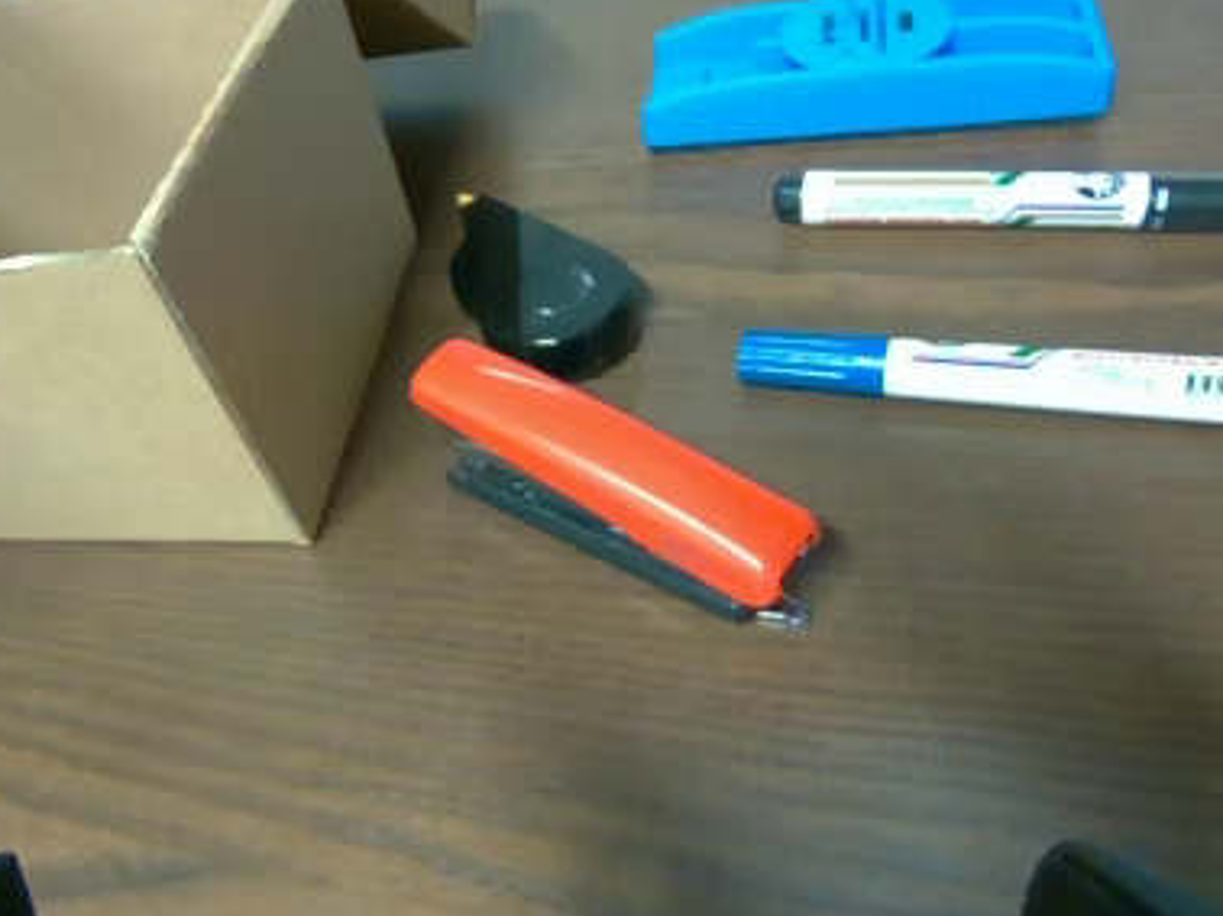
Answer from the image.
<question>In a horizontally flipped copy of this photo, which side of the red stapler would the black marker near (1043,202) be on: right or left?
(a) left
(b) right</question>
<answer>a</answer>
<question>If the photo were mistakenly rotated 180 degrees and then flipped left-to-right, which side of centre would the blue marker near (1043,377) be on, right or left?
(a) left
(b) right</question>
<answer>b</answer>
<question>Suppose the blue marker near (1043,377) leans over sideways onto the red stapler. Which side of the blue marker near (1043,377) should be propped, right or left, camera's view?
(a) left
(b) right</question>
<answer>a</answer>
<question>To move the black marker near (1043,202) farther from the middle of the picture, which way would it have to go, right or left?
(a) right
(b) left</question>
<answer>a</answer>
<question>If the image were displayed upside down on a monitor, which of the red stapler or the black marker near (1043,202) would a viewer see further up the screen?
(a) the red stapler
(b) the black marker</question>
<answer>a</answer>
